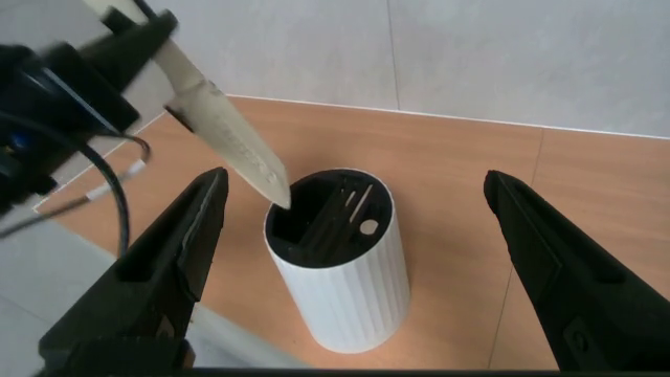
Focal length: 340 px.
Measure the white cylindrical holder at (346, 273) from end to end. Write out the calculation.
Actual span: about 23.4 cm
Edges: (313, 173), (371, 347)
Span in the image = sqrt((371 - 313)^2 + (347 - 173)^2) = 183 px
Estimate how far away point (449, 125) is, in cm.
80.4
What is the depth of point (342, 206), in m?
0.40
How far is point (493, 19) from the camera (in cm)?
62.7
